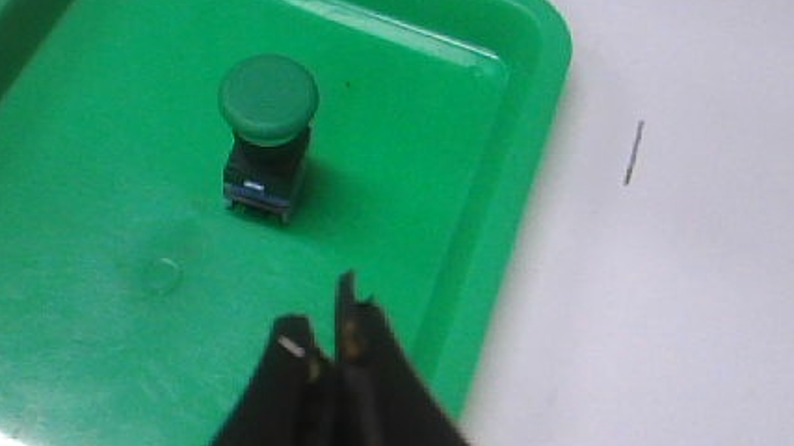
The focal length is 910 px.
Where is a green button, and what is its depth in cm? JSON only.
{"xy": [268, 90], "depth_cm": 34.1}
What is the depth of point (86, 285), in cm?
37.9
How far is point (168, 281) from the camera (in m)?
0.382
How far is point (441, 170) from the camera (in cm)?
42.0
